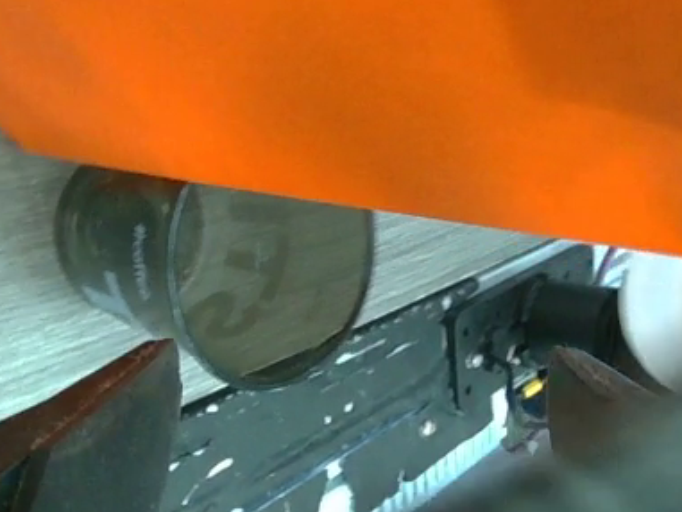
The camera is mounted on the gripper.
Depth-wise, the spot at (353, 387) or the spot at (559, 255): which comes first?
the spot at (353, 387)

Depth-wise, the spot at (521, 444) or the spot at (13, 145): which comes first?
the spot at (13, 145)

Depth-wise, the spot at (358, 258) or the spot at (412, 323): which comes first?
the spot at (358, 258)

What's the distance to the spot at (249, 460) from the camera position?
370 mm

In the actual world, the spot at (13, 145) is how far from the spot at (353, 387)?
222 mm

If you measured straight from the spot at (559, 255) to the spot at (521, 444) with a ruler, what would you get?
146 mm

